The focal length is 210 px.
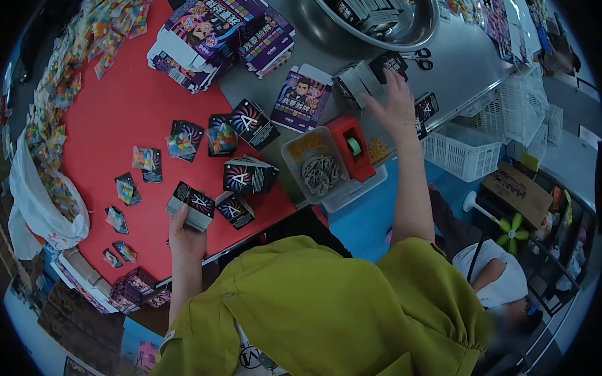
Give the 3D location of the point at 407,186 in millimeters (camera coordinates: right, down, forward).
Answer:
(188, -2, 329)

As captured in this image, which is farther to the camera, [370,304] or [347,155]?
[347,155]

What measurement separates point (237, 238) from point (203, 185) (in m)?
0.17

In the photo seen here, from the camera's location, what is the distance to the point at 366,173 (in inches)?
18.04

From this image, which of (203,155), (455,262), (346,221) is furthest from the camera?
(346,221)

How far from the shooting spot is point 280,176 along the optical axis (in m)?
0.52

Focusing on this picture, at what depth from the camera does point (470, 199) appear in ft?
5.42

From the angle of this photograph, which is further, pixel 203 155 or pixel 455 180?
pixel 455 180

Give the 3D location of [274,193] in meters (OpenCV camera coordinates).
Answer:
(-0.063, 0.013, 0.490)

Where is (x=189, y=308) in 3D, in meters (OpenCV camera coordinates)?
(-0.139, 0.152, 0.198)

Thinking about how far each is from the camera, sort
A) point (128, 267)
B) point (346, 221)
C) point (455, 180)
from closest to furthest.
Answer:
1. point (128, 267)
2. point (346, 221)
3. point (455, 180)

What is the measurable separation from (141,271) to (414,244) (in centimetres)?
78.1

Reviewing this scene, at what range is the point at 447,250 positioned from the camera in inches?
39.60

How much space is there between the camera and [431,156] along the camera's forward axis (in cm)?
103.5

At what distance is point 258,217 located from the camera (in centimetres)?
50.5

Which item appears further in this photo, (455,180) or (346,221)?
(455,180)

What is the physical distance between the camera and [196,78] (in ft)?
0.96

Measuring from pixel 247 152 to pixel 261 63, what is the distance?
0.20m

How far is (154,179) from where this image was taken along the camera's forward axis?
1.358 ft

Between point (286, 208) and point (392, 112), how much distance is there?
333mm

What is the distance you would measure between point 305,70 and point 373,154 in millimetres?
268

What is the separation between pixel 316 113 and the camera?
437mm

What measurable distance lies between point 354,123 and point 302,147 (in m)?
0.13
